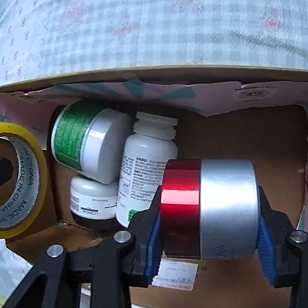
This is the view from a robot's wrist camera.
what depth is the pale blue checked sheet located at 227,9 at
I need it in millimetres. 187 millimetres.
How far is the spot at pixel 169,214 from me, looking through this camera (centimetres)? It's about 8.6 centimetres away.
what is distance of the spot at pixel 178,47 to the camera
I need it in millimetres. Roughly 210 millimetres from the viewpoint.
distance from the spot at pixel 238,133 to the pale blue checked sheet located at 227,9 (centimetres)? I'd say 12.6 centimetres.
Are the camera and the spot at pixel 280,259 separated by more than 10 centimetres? no
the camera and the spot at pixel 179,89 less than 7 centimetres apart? no
